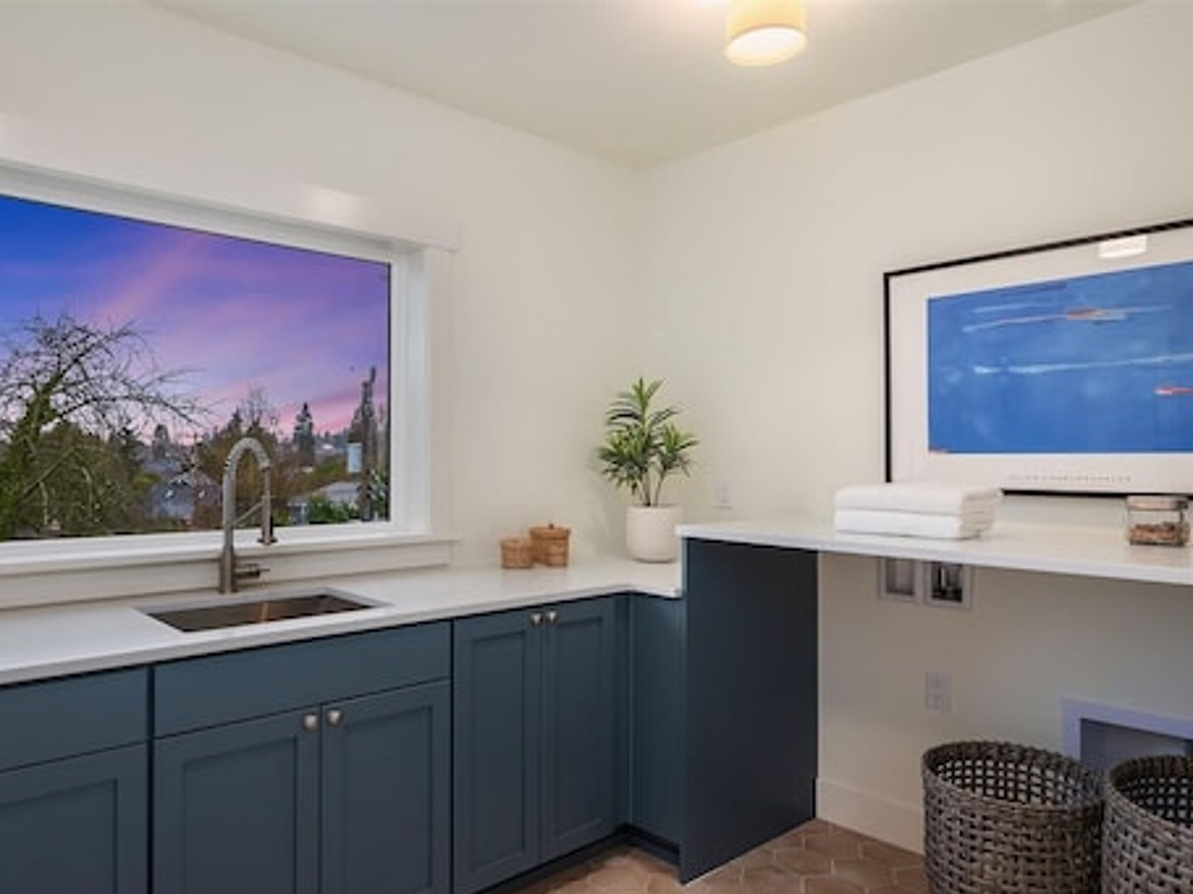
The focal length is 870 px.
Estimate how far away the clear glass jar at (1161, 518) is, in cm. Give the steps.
Endpoints: (1125, 521), (1189, 522)
Physical size ≈ 14.7 cm
Size in pixels = √((1189 - 1125)² + (522 - 521)²) = 64 px
Distance = focal length × physical size / size in pixels = 870 × 14.7 / 64 = 199.8 cm
